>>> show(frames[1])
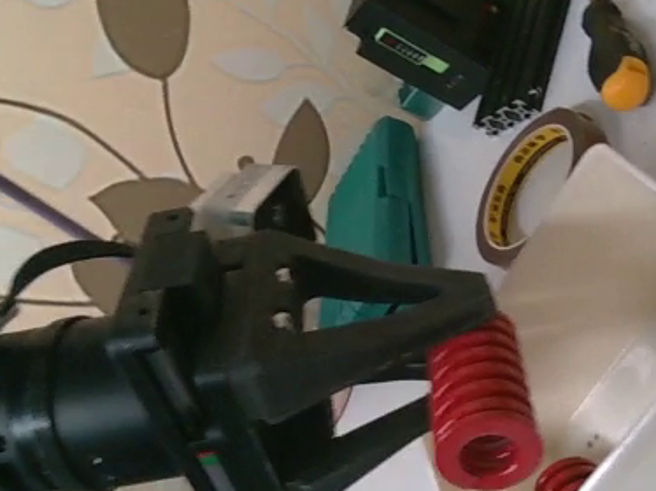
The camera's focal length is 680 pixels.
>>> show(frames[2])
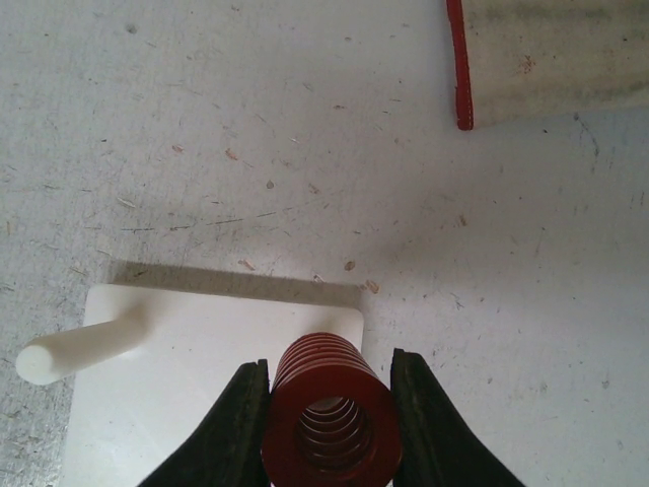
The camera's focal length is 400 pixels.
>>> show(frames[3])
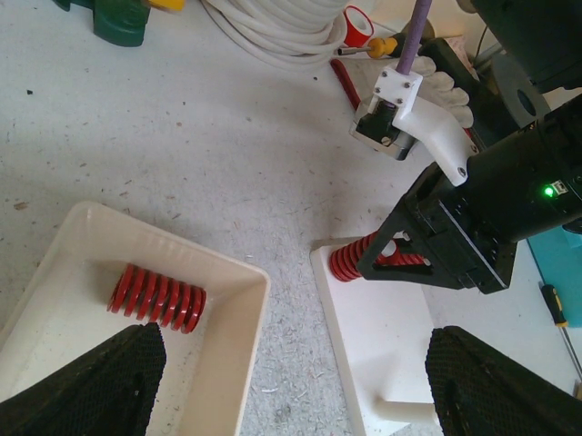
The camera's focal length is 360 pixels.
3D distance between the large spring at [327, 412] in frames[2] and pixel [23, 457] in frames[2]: 16 cm
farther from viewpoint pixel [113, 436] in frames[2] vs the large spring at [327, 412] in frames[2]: pixel [113, 436] in frames[2]
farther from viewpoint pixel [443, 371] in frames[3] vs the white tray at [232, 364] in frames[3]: the white tray at [232, 364] in frames[3]
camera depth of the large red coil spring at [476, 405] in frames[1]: 18 cm
